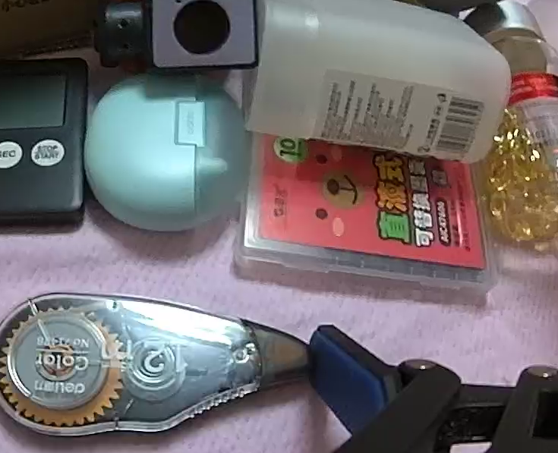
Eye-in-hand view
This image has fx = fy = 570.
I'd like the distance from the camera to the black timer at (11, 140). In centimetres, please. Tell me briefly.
Close to 16.8 cm.
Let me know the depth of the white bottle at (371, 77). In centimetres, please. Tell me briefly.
16.2 cm or so.
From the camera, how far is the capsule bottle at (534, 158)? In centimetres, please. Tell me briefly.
Maybe 17.9 cm.
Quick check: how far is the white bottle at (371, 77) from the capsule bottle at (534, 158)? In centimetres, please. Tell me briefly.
Approximately 6.6 cm.
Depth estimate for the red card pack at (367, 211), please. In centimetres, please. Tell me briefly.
18.0 cm.
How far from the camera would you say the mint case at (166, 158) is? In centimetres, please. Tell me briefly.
Roughly 16.1 cm.
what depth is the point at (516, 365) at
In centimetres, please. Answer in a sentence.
Its depth is about 17.5 cm.
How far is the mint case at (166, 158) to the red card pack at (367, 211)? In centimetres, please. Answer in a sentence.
That's roughly 6.6 cm.
